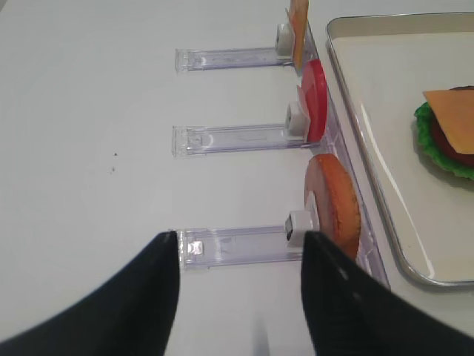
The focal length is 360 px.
the thin pale orange-tan cheese slice at (452,105) lateral offset: 21.4 centimetres right.
fingertip plane to the thin pale orange-tan cheese slice at (452,105): 25.3 centimetres.
